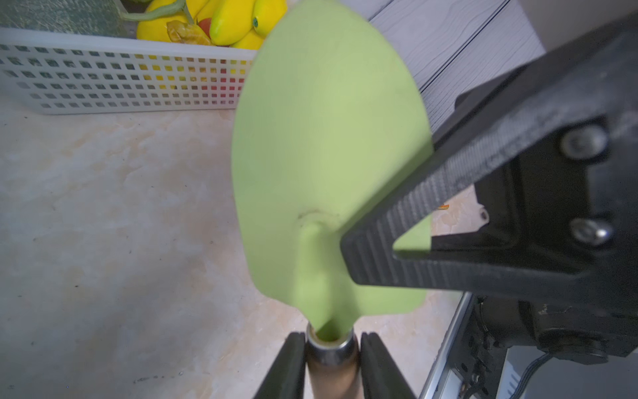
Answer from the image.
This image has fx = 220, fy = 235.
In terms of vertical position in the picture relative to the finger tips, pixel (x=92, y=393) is further down.
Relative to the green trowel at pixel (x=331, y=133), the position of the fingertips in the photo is lower.
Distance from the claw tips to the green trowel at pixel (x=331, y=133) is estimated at 78 mm.
